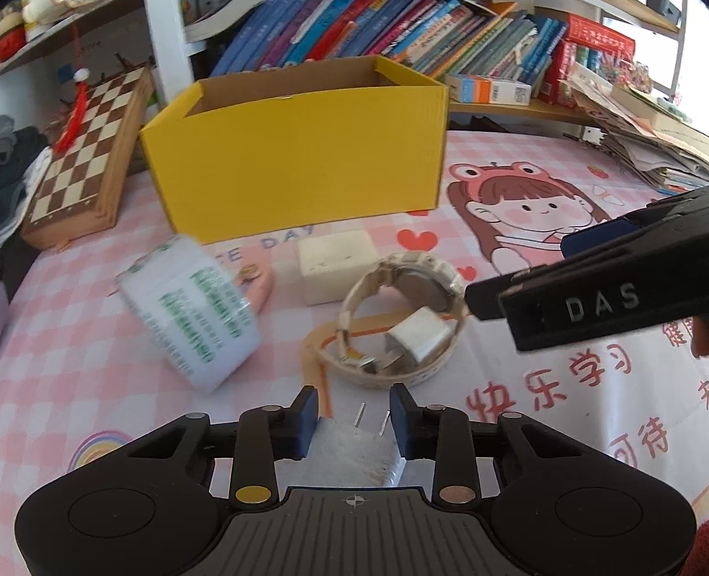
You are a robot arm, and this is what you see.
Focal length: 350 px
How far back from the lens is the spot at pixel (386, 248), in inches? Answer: 10.9 in
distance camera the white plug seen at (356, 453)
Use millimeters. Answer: 119 mm
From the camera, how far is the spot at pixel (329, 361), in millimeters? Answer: 191 mm
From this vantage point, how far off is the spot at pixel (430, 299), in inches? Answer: 8.1 in
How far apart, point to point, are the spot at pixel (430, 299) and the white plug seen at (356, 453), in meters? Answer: 0.112 m
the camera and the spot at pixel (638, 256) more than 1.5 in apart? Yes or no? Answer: yes
